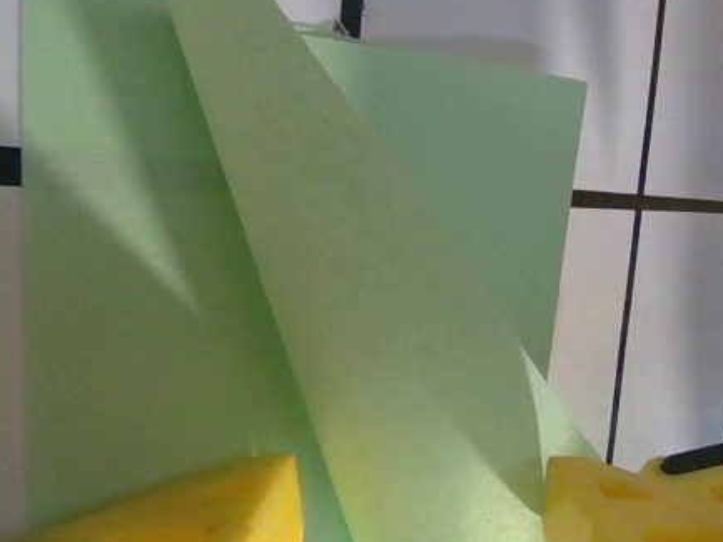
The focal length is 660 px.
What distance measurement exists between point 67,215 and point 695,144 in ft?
0.560

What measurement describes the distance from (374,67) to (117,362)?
0.179 ft

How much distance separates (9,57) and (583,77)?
0.111 m

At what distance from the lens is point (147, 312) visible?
81mm

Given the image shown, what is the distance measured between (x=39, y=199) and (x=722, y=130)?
7.63 inches

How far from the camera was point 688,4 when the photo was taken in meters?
0.166

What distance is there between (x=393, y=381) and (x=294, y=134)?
3.2 cm

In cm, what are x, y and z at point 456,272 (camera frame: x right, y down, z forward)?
(1.2, 0.0, 8.0)

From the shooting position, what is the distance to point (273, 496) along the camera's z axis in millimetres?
81

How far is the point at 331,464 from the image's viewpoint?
9.3 cm

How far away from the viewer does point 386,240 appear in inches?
3.04

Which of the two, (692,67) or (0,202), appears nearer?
(0,202)

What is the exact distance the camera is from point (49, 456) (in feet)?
0.251

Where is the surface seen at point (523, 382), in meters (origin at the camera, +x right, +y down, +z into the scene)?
(0.021, 0.015, 0.085)

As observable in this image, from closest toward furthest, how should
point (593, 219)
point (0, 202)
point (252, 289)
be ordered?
point (0, 202), point (252, 289), point (593, 219)

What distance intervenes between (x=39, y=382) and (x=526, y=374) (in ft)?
0.188

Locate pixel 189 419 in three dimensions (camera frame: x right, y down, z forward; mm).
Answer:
(-22, 19, 88)

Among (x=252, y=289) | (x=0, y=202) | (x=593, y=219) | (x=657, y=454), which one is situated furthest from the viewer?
(x=657, y=454)

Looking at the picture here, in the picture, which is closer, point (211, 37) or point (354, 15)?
point (211, 37)

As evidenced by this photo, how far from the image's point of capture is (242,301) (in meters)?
0.090

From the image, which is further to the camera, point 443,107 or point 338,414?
point 443,107

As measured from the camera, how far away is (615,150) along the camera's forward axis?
15.1 cm

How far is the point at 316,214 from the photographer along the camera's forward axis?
76 millimetres
